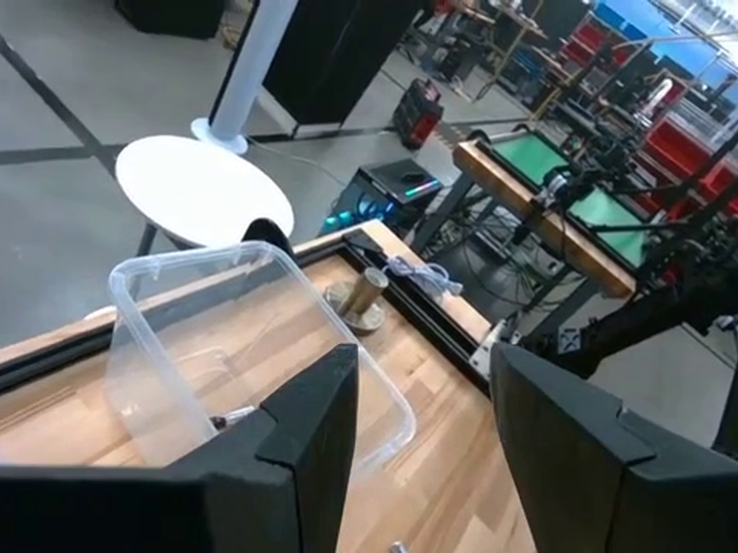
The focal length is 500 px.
[request] Depth check: which is nearer the camera, the point at (68, 31) or the point at (54, 271)?
(a) the point at (68, 31)
(b) the point at (54, 271)
[reply] (b)
[request] Depth check: which is nearer the camera, the point at (383, 495) or the point at (20, 324)?
(a) the point at (383, 495)
(b) the point at (20, 324)
[reply] (a)
[request] Depth check: which is nearer the camera, the point at (97, 165) or the point at (180, 323)?
(a) the point at (180, 323)
(b) the point at (97, 165)
[reply] (a)
[request] depth from camera for the point at (34, 26)
(a) 16.3 feet
(b) 58.1 feet
(c) 30.8 feet
(d) 8.6 feet
[reply] (d)
